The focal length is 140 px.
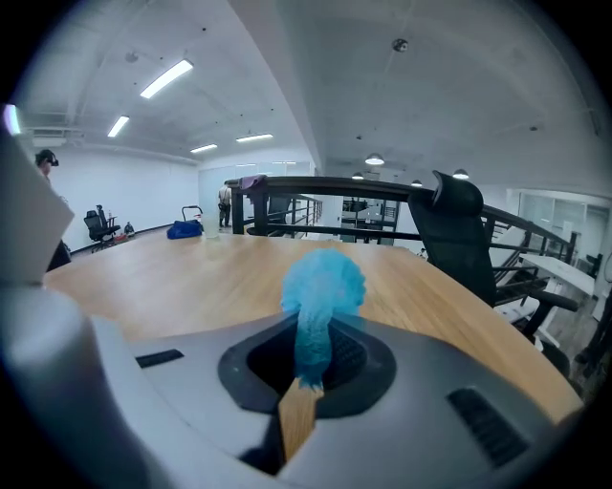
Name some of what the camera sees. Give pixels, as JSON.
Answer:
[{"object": "blue trash", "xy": [324, 287]}]

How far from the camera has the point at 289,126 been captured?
4109 mm

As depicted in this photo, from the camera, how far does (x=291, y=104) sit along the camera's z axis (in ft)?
4.62

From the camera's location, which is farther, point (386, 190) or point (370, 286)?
point (386, 190)

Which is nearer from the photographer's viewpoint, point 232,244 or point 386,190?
point 232,244

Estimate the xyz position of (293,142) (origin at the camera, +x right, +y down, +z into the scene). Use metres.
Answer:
(-0.619, -3.322, 4.511)

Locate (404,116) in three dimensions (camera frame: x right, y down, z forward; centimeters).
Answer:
(242.3, -312.1, 262.7)

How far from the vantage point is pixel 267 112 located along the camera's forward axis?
11.137ft

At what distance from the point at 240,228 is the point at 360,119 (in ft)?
14.56

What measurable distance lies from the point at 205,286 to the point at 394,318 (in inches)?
12.78

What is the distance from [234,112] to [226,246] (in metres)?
5.08

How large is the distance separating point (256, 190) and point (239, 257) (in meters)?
0.40

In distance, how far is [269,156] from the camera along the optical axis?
477.2 centimetres

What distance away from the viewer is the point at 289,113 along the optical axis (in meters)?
3.46

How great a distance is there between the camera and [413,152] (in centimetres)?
428.3

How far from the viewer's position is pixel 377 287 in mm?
265

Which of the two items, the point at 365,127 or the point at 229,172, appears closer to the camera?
the point at 365,127

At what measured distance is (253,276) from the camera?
0.921 feet
